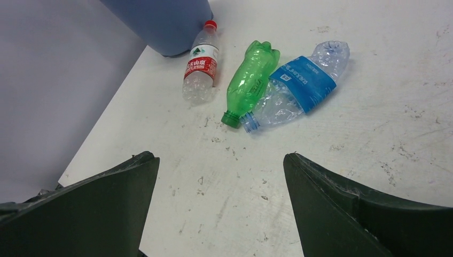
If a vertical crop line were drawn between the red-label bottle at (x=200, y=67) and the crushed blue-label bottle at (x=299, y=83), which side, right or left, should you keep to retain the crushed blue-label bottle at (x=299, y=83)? right
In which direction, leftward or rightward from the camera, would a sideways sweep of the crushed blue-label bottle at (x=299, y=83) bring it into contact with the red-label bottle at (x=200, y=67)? leftward
